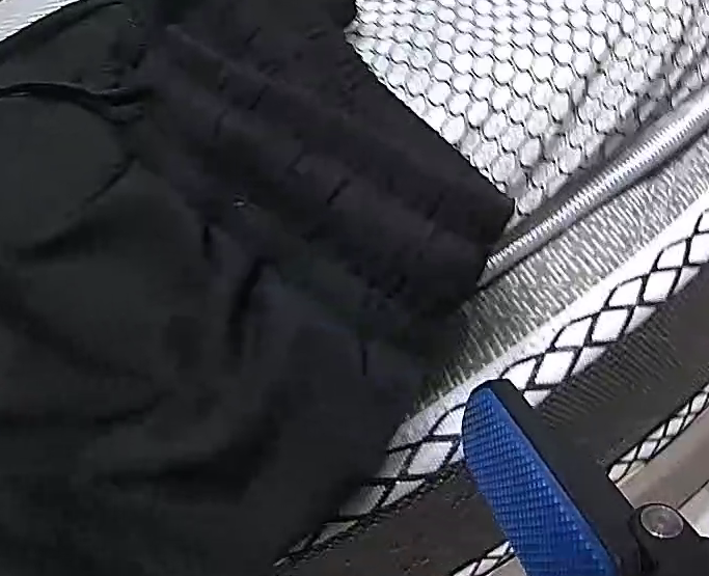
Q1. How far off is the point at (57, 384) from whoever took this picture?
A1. 6.1 inches, roughly.

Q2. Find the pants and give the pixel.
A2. (75, 306)

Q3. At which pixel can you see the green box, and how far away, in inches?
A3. I can't tell, because I don't see any green box.

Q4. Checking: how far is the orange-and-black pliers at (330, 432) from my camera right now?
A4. I'd need a view that shows the orange-and-black pliers, and this one doesn't.

